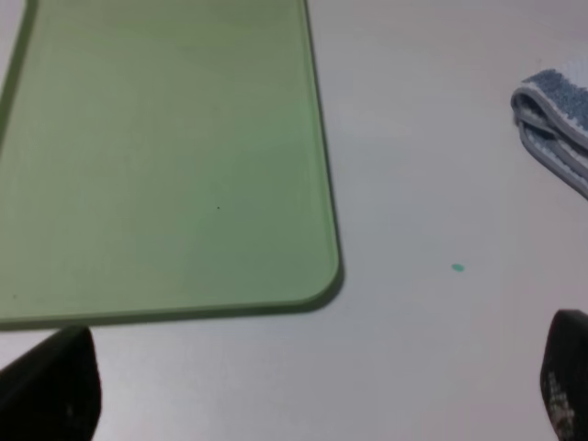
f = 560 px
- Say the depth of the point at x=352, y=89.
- Roughly 20.4 inches.
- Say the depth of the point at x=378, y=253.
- Roughly 16.7 inches.
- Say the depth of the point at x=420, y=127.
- Roughly 19.5 inches.
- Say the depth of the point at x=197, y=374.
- Roughly 14.5 inches.
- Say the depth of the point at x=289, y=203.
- Roughly 17.5 inches.
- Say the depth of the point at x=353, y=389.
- Roughly 14.5 inches.
